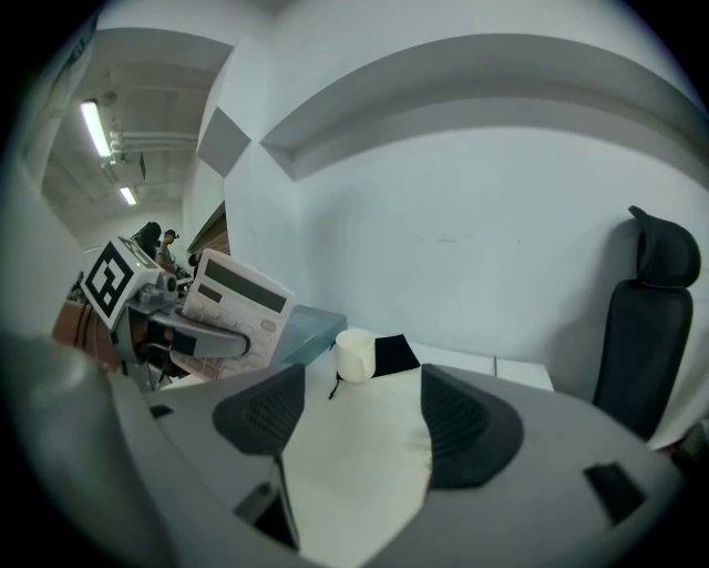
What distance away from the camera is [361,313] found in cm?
59.5

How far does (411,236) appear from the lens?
44.2 centimetres

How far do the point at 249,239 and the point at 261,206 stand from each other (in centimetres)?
13.2

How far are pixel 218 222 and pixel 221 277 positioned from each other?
6.337 feet

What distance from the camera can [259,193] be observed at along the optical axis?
1.750 feet

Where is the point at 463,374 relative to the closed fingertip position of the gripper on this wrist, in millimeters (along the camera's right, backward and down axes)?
(57, 40, -8)

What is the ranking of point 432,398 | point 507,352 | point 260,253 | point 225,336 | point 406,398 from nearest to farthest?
point 432,398, point 225,336, point 406,398, point 507,352, point 260,253

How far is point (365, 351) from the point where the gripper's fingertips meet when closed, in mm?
220

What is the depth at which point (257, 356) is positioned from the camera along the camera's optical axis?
159mm

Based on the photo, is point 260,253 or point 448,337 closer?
point 448,337

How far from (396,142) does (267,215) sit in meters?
0.511

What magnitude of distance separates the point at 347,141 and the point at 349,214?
258 mm

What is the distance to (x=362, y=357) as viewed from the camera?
305mm

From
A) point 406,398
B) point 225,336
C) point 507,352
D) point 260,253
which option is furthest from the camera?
point 260,253

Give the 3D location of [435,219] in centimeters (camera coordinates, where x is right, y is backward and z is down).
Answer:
(20.0, -39.6, -15.8)

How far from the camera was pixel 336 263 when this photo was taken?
2.008 ft

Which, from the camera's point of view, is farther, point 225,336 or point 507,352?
point 507,352

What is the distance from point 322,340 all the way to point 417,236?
38.3 cm

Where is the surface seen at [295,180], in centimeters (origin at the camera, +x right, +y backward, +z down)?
(-27.7, -64.2, -43.6)

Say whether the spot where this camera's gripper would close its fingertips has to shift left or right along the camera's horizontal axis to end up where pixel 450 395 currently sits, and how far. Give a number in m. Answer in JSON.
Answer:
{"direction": "right", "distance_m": 0.047}

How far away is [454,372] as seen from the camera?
0.071 m

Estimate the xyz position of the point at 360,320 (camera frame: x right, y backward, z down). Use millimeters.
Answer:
(8, -607, 147)

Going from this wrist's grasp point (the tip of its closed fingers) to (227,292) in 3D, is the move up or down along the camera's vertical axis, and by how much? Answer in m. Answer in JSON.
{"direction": "up", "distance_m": 0.040}

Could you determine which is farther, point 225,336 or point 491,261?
point 491,261

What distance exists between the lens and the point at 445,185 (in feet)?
1.180

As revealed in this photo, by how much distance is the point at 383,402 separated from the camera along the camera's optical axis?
0.281 m

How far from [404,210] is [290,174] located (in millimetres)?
532
